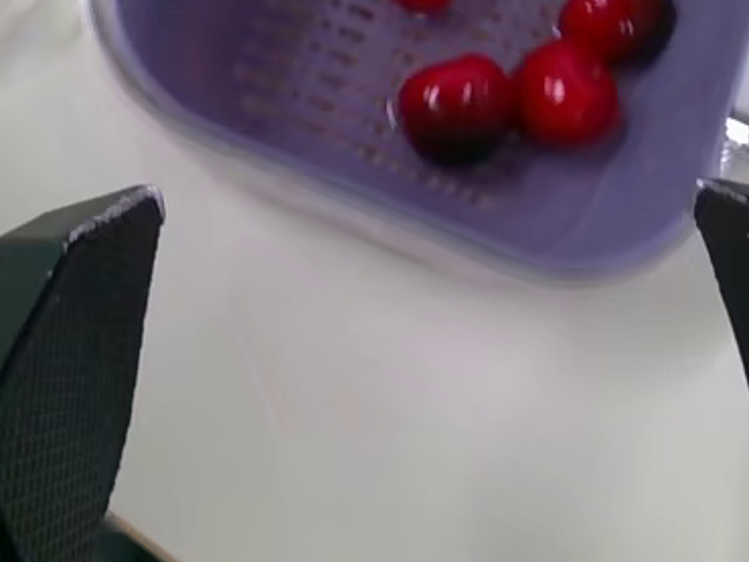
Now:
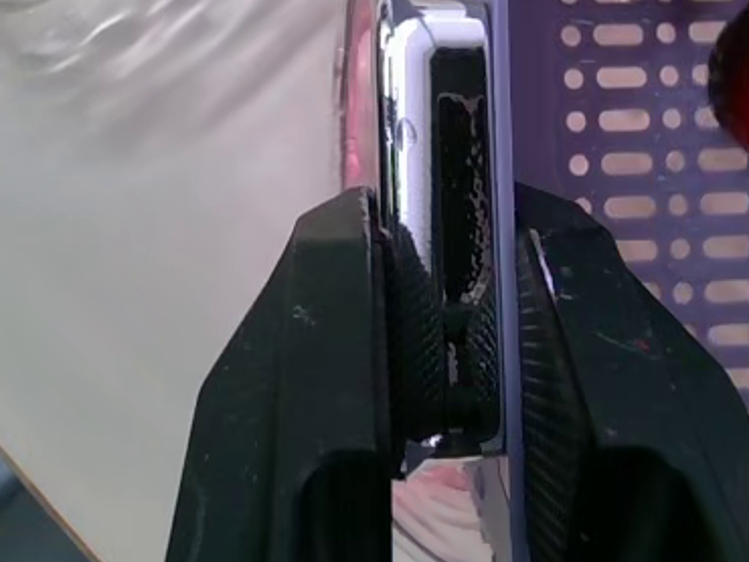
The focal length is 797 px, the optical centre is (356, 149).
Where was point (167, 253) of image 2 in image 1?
[50, 160]
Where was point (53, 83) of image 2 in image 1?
out of view
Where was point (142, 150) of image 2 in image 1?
[12, 72]
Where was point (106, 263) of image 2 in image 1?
out of view
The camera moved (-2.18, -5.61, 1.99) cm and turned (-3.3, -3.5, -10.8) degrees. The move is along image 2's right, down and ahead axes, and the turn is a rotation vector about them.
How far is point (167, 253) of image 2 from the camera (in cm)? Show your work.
Same point in image 1: (50, 160)
Lens distortion: small
With the camera's turn undone = (50, 160) rotated by (3.3, 3.5, 10.8) degrees = (111, 63)
Parallax in y = 63 - 253 = -190 px
Pixels from centre = 63 - 149 = -86 px
Depth = (focal length * move down - pixels from centre * move ahead) / parallax = (797 * (-5.61) - (-86) * 1.99) / (-190) = (-4471.17 - (-171.14)) / (-190) = -4300.03 / (-190) = 22.6 cm
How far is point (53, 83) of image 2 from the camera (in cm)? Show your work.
Same point in image 1: out of view, so can't triangulate
Depth by eye ≈ 22.9 cm
